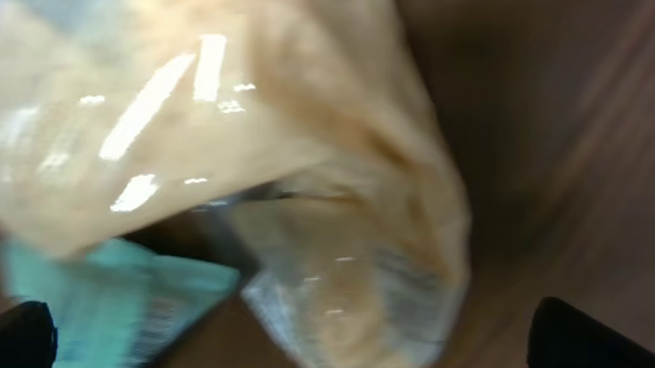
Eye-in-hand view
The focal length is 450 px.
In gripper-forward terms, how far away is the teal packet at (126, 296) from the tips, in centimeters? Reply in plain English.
Along the tool axis, the teal packet at (126, 296) sits beyond the tool tip by 4.1 centimeters.

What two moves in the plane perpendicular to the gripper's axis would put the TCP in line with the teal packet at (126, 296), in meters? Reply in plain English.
Aligning the claw with the teal packet at (126, 296) in gripper coordinates takes 0.044 meters to the left and 0.028 meters down.

